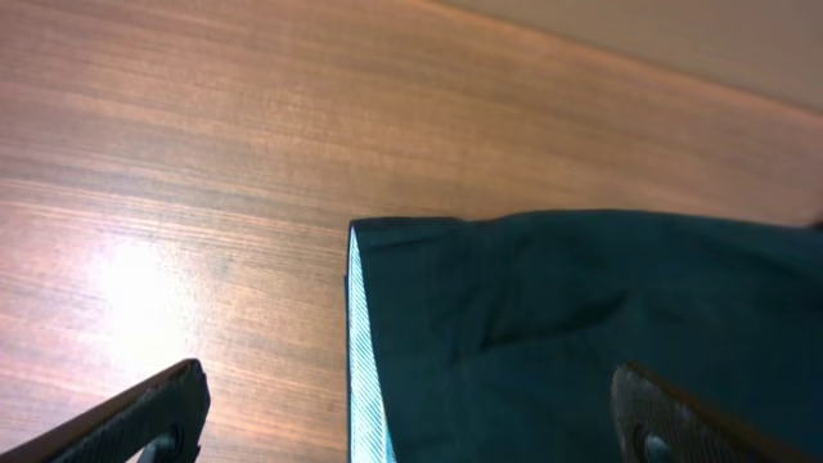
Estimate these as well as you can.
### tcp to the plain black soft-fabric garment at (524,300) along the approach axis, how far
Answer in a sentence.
Only counting the approach direction, the plain black soft-fabric garment at (524,300) is forward of the fingertip plane by 17.2 cm.

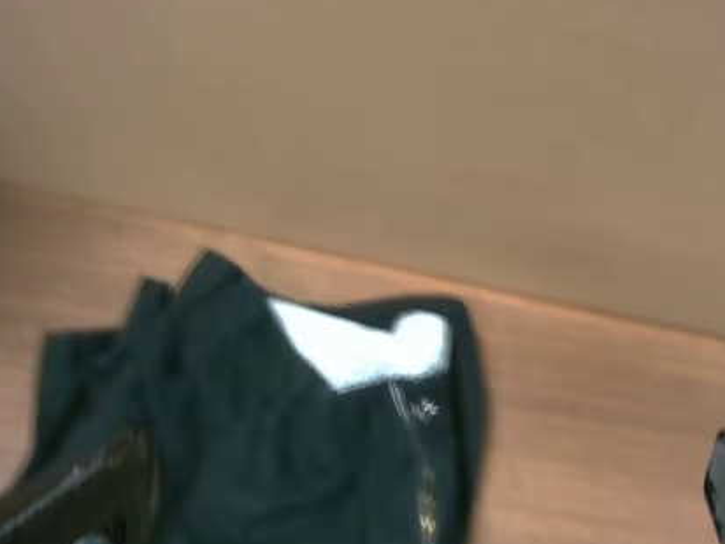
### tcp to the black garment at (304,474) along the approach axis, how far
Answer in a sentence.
Only counting the approach direction, the black garment at (304,474) is forward of the fingertip plane by 17.8 cm.

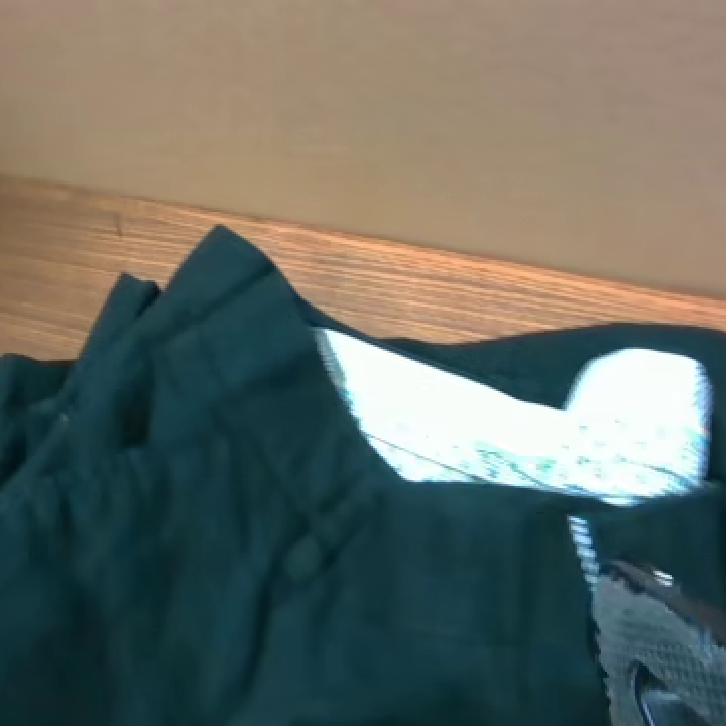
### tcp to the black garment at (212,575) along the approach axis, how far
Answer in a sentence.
Only counting the approach direction, the black garment at (212,575) is forward of the fingertip plane by 9.2 cm.

